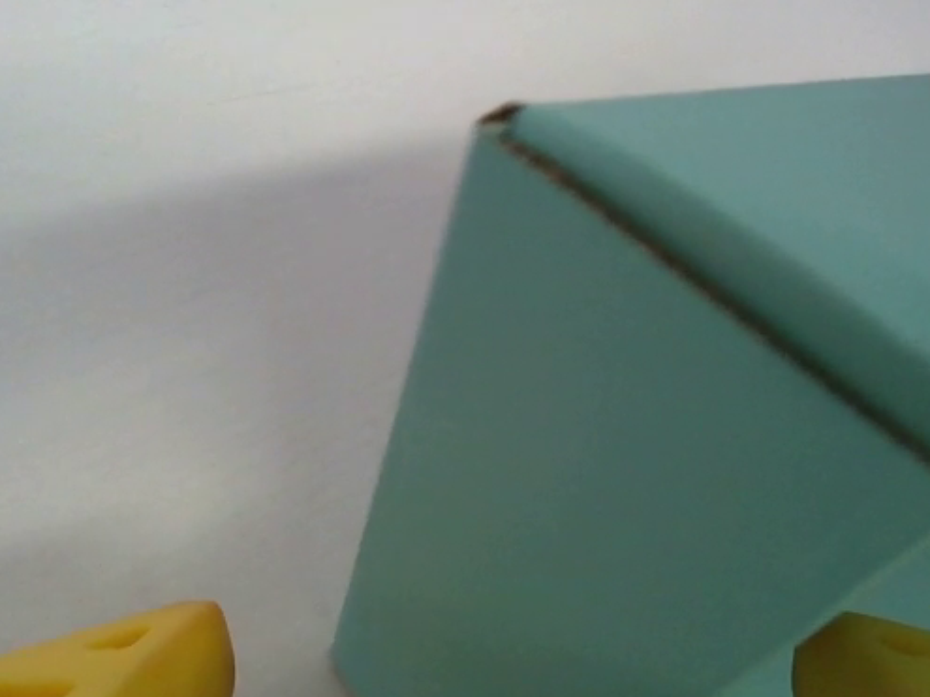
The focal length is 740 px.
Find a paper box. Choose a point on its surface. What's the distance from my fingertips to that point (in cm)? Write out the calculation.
Where the fingertips would meet: pixel (531, 641), depth ≈ 9.3 cm
Paper box: pixel (729, 322), depth ≈ 4.8 cm
Forward = object depth - fingertip depth = 4.8 - 9.3 = -4.5 cm
Right of the fingertips ≈ 1.2 cm
Down from the fingertips ≈ -3.8 cm
Total distance = √(forward² + right² + down²) = √((-4.5)² + 1.2² + (-3.8)²) = 6.0 cm
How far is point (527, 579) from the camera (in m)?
0.07
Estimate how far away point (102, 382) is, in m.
0.14
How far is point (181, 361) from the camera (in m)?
0.15
